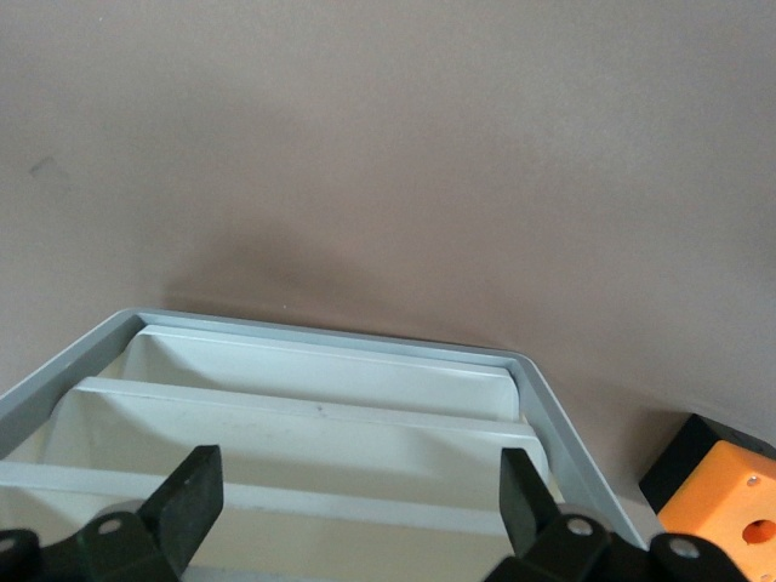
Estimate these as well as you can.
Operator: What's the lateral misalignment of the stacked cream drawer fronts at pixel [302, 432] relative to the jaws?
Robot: 38 mm to the left
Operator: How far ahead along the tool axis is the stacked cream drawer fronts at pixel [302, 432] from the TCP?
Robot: 87 mm
